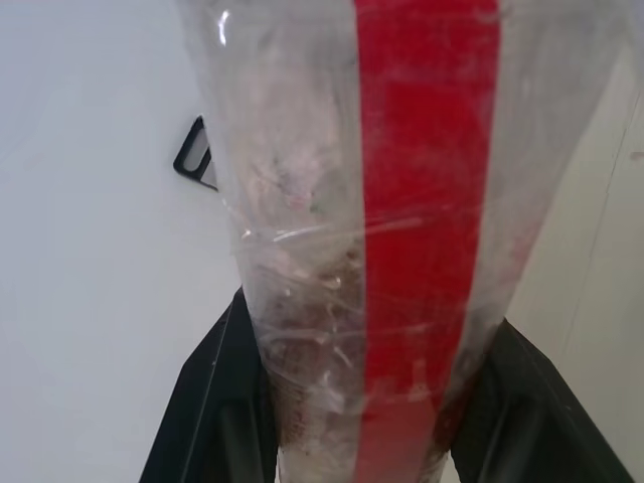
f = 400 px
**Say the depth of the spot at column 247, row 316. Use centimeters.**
6.5cm.

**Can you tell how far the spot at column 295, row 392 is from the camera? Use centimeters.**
6.4cm.

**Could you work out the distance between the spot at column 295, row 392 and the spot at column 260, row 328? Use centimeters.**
1.2cm.

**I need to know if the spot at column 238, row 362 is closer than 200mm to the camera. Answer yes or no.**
Yes.

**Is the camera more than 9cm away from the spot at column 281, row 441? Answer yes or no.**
No.

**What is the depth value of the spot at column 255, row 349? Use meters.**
0.065m.

